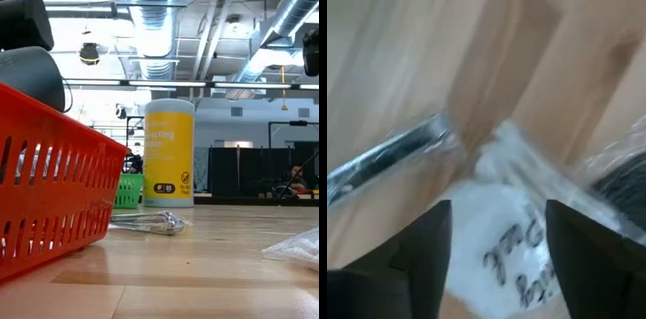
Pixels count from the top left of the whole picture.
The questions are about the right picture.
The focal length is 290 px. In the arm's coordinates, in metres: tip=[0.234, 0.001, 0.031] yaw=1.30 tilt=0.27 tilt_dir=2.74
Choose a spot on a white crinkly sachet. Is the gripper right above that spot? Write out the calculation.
White crinkly sachet: pixel (507, 243)
Where the gripper would land: (497, 200)
Offset right in the picture ~ 0.005 m
Offset up in the picture ~ -0.021 m
Picture right, in the arm's axes = (cos(yaw), sin(yaw)) = (cos(1.30), sin(1.30)) = (0.267, 0.964)
Picture up, in the arm's axes = (-sin(yaw), cos(yaw)) = (-0.964, 0.267)
Move = offset right * picture right + offset up * picture up = 0.005 * (0.267, 0.964) + (-0.021) * (-0.964, 0.267) = (0.022, -0.001) m
Goal = tip + move = (0.234, 0.001) + (0.022, -0.001) = (0.256, 0.000) m
Length of the move = sqrt(0.022**2 + (-0.001)**2) = 0.022 m
Lined up (within 0.02 m)? 0.022 >= 0.02, so no
